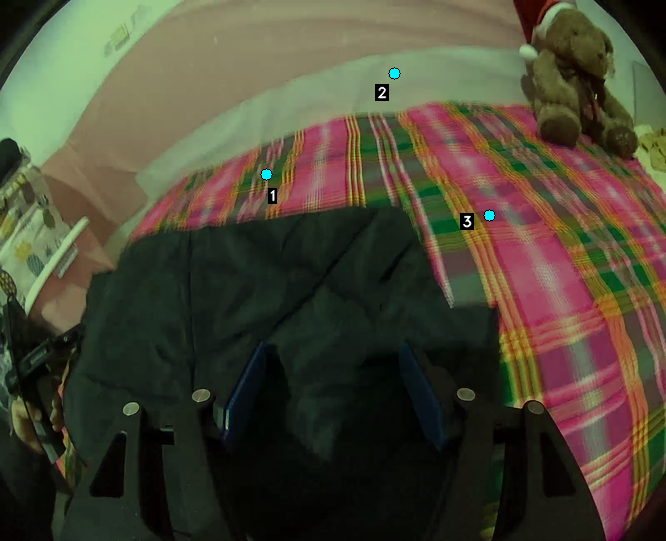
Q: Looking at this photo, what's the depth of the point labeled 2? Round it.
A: Around 49 cm.
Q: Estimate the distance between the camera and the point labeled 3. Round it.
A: Around 26 cm.
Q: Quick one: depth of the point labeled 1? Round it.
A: Around 53 cm.
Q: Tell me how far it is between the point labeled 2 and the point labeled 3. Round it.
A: Around 51 cm.
